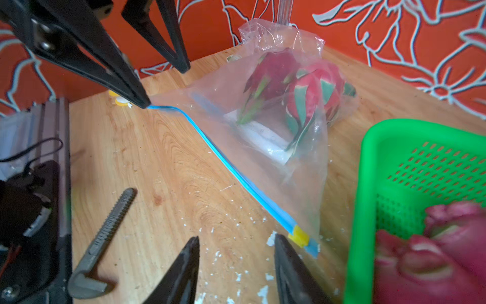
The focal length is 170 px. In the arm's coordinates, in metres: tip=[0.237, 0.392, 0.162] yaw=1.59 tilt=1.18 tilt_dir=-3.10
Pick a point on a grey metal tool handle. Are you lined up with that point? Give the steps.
Grey metal tool handle: pixel (95, 249)
Spot straight below the gripper: (243, 277)
Offset right in the image ≈ -0.190 m
Offset up in the image ≈ 0.025 m
Image right, in the arm's axes = (cos(yaw), sin(yaw)) = (cos(1.59), sin(1.59)) = (-0.019, 1.000)
Image up, in the arm's axes = (-sin(yaw), cos(yaw)) = (-1.000, -0.019)
Move = offset right × image right + offset up × image up = -0.190 × (-0.019, 1.000) + 0.025 × (-1.000, -0.019) = (-0.021, -0.190) m
New position = tip + move = (0.237, 0.392) + (-0.021, -0.190) = (0.216, 0.202) m
Length of the move = √((-0.021)² + (-0.190)²) = 0.191 m
Lined up (within 0.02 m)? 0.191 ≥ 0.02, so no
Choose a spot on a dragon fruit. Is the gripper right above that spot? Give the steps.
Dragon fruit: pixel (417, 276)
Spot straight below the gripper: (243, 277)
Offset right in the image ≈ 0.129 m
Offset up in the image ≈ -0.006 m
Image right, in the arm's axes = (cos(yaw), sin(yaw)) = (cos(1.59), sin(1.59)) = (-0.019, 1.000)
Image up, in the arm's axes = (-sin(yaw), cos(yaw)) = (-1.000, -0.019)
Move = offset right × image right + offset up × image up = 0.129 × (-0.019, 1.000) + (-0.006) × (-1.000, -0.019) = (0.004, 0.129) m
New position = tip + move = (0.237, 0.392) + (0.004, 0.129) = (0.241, 0.521) m
Length of the move = √(0.004² + 0.129²) = 0.129 m
Lined up (within 0.02 m)? 0.129 ≥ 0.02, so no
